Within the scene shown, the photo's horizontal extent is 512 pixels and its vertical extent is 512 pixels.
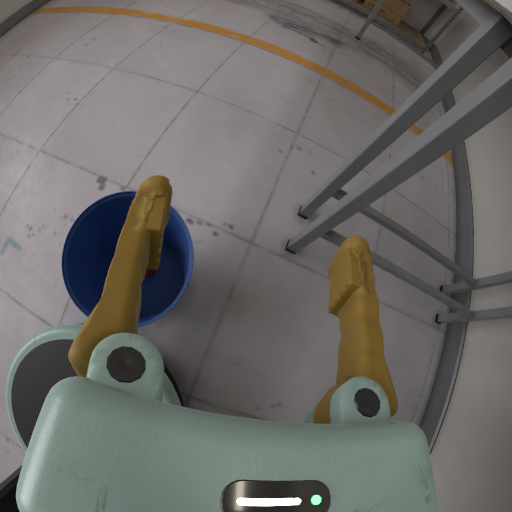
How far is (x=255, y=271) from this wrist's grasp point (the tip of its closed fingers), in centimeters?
59.2

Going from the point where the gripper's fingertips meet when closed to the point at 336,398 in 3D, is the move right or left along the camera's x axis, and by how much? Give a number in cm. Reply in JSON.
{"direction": "right", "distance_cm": 2.2}

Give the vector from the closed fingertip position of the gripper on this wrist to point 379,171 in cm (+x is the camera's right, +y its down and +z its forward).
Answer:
(18.8, -11.5, 22.2)

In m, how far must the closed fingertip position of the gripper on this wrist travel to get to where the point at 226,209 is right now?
0.628

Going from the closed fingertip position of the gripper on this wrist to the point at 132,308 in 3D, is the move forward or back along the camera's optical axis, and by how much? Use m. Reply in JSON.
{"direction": "back", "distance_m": 0.068}

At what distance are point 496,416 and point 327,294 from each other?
732 millimetres

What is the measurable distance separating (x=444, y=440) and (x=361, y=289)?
102.4cm

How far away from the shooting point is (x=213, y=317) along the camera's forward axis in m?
0.671

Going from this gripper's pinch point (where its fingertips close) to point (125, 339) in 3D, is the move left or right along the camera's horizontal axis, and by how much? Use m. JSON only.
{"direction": "left", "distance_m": 0.032}

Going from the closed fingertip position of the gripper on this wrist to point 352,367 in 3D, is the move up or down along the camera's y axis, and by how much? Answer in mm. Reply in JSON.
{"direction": "down", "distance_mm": 52}

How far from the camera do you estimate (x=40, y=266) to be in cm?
57.9

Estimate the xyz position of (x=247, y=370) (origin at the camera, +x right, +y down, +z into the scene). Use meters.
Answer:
(-0.023, 0.306, 0.658)

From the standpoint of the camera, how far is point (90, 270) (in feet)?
1.567

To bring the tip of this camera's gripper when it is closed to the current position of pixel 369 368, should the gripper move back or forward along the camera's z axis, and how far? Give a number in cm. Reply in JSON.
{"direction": "back", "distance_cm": 6.1}

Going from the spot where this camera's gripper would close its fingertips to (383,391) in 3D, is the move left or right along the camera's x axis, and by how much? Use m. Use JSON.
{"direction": "right", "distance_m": 0.038}

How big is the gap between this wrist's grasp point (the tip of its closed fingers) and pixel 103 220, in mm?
448

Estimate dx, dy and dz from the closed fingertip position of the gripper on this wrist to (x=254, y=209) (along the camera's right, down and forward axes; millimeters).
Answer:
(-5, -123, 631)

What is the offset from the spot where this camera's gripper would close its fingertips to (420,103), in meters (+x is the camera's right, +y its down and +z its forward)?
(0.254, -0.222, 0.168)

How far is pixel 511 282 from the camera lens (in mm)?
571

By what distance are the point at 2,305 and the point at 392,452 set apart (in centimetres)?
93.0
